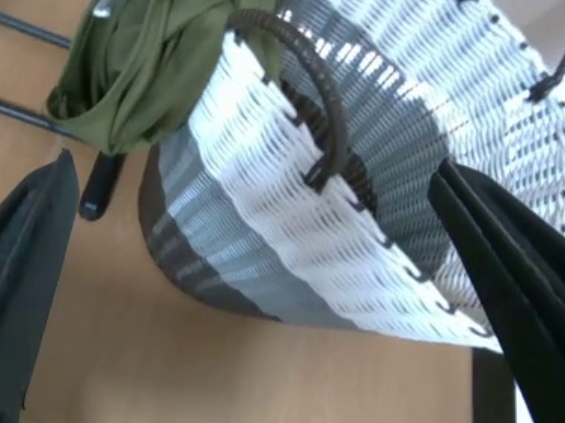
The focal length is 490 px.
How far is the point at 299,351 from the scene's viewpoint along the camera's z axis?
773 mm

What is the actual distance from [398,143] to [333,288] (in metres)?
0.30

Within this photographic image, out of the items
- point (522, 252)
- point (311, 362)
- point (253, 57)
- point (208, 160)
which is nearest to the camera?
point (522, 252)

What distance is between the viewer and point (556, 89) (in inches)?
19.72

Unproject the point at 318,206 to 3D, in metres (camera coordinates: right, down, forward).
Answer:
(0.027, -0.003, 0.360)

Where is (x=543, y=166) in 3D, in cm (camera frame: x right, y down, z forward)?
(24.7, -4.3, 48.7)

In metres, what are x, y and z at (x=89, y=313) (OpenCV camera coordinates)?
(-0.269, 0.146, 0.657)

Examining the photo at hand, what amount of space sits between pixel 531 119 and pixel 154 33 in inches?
15.31

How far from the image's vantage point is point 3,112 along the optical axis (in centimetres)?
67.9

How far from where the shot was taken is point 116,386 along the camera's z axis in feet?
2.12

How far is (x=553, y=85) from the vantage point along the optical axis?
49.9cm

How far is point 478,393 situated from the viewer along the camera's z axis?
2.872 ft

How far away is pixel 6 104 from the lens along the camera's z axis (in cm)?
68.3

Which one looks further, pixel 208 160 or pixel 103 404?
pixel 103 404

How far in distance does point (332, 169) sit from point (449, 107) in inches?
13.18

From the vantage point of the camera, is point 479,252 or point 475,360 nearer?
point 479,252

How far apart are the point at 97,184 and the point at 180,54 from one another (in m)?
0.40

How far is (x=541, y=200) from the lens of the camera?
469mm

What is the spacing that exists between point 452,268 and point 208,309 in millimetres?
369

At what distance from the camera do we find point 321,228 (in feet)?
1.23

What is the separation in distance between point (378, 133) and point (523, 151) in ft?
0.67

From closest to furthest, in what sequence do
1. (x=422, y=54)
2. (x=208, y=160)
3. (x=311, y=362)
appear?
(x=208, y=160), (x=422, y=54), (x=311, y=362)

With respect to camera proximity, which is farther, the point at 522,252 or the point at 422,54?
the point at 422,54
